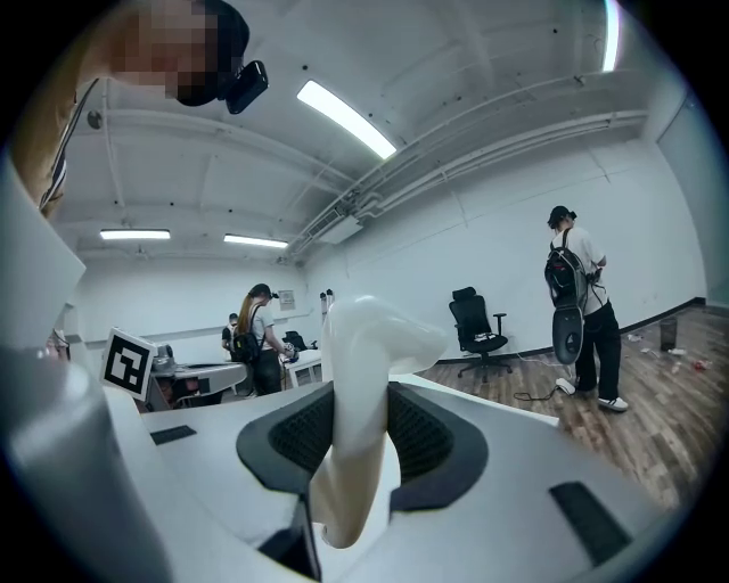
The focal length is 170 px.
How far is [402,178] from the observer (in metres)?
2.589

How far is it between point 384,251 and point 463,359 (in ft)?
7.745

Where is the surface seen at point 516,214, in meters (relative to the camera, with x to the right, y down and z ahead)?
(2.125, -1.123, 1.823)

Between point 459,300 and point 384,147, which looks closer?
point 384,147

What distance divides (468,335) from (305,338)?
386.2cm

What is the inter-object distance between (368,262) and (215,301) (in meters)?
3.448

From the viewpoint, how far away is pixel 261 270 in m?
3.938

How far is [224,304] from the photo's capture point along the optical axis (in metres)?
3.168

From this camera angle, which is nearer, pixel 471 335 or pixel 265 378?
pixel 265 378

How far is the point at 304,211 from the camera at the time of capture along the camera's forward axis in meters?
3.202

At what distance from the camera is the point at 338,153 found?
2.180 meters

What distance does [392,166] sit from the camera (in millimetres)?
2351

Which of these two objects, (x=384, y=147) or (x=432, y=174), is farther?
(x=432, y=174)

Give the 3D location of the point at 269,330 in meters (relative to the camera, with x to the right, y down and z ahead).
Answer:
(-0.896, 0.341, 1.460)

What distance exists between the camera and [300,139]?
1818mm

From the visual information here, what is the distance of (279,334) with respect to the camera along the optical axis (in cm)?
392.5

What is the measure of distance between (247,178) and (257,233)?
59.12 inches
